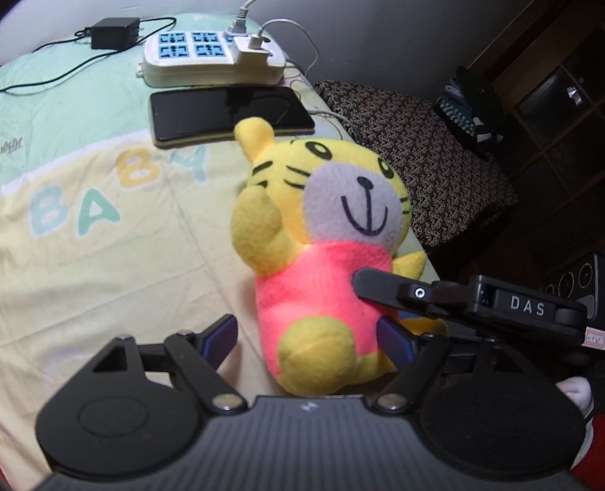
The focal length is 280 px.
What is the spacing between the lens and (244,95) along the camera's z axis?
0.862 ft

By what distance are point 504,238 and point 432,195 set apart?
0.762 meters

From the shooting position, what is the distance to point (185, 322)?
163 mm

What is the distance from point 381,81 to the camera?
73.9 cm

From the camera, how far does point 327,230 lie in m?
0.149

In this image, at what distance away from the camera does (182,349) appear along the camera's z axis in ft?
0.273

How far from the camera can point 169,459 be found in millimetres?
38

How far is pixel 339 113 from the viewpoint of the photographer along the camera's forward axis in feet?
1.833

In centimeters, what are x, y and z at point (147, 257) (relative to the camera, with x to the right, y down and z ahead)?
(-11.1, 0.4, 16.8)

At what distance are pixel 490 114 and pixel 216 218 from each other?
0.930 metres

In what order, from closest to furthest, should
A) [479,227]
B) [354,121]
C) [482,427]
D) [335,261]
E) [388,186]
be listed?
[482,427] → [335,261] → [388,186] → [354,121] → [479,227]

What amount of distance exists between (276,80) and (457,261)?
1091mm

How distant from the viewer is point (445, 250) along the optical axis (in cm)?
58.2

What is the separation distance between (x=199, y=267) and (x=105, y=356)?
0.117 metres

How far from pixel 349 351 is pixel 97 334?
0.501 ft

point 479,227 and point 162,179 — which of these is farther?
point 479,227

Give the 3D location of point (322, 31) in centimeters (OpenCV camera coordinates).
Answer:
(2.4, -49.4, 49.2)

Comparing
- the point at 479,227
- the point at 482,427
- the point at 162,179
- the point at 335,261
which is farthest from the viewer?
the point at 479,227

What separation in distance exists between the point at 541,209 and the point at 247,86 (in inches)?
46.69

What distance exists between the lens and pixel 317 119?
0.994 feet

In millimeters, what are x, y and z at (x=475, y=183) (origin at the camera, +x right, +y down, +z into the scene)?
(481, -200, 715)

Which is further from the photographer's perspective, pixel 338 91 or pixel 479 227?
pixel 479 227

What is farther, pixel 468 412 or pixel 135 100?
pixel 135 100
